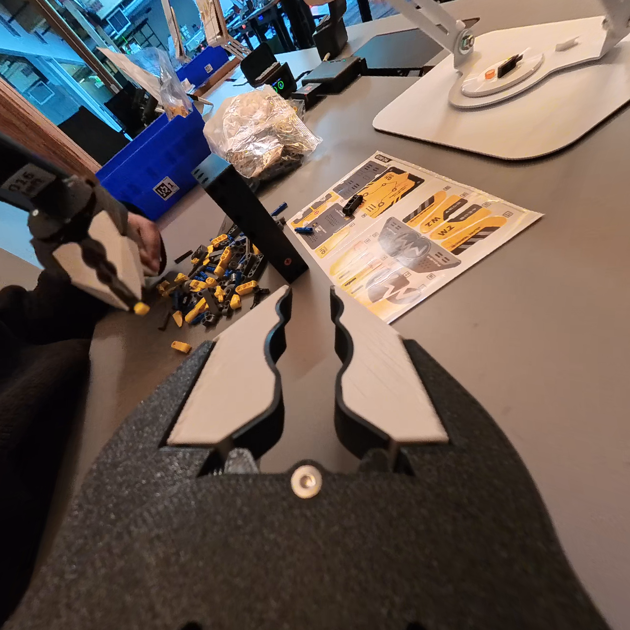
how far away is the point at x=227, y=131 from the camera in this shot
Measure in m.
0.402 metres from the camera.

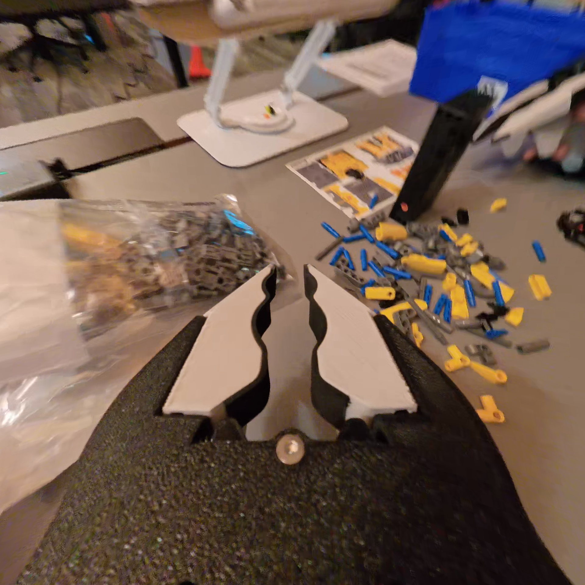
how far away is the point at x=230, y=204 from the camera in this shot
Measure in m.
0.263 metres from the camera.

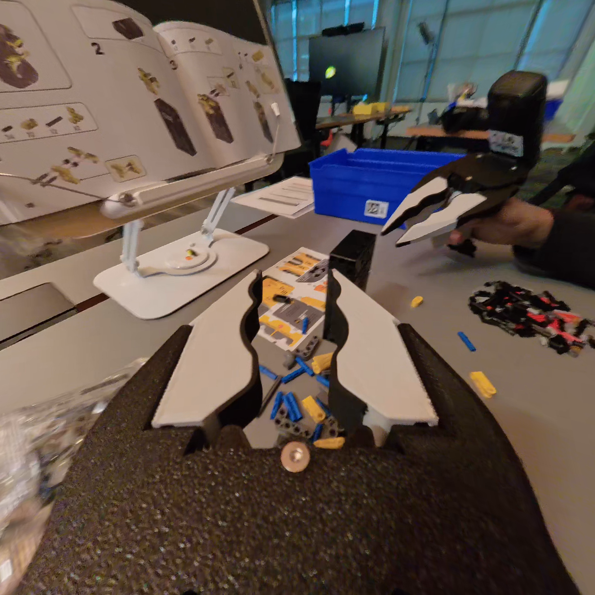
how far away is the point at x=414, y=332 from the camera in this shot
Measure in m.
0.091 metres from the camera.

